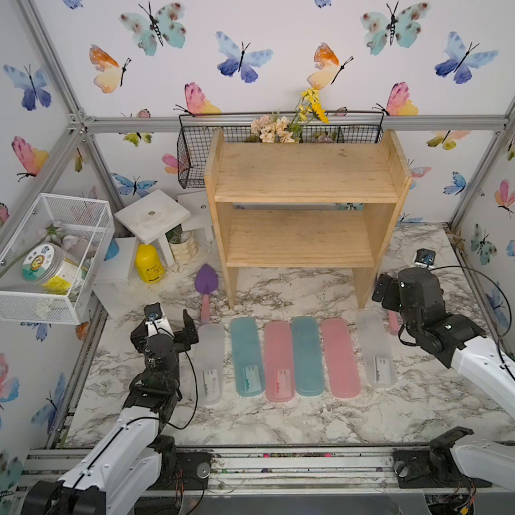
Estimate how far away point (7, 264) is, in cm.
64.4
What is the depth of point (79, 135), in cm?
94.0
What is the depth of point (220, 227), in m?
0.760
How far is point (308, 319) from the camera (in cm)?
99.8
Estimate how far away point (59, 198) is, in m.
0.759
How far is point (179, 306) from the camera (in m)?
1.029
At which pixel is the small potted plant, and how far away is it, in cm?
(182, 243), 106.7 cm
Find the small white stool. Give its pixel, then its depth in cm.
(150, 218), 94.2 cm
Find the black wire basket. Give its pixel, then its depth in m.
(191, 145), 0.986 m
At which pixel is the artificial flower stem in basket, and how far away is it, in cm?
(65, 241), 76.8 cm
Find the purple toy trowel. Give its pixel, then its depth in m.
(206, 281), 1.088 m
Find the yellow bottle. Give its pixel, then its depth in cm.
(149, 264), 99.4 cm
